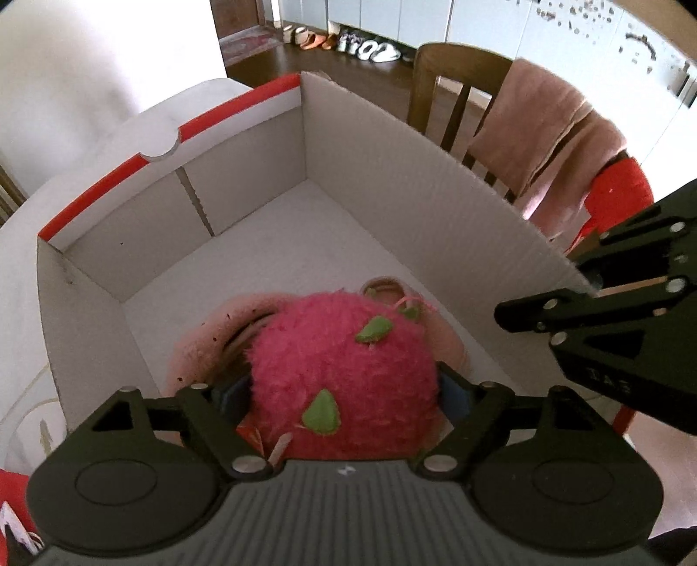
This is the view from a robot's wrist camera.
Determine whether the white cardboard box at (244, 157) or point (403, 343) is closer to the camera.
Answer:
point (403, 343)
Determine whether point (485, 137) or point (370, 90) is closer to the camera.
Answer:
point (485, 137)
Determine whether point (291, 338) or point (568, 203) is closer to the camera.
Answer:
point (291, 338)
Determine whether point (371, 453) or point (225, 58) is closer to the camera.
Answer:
point (371, 453)
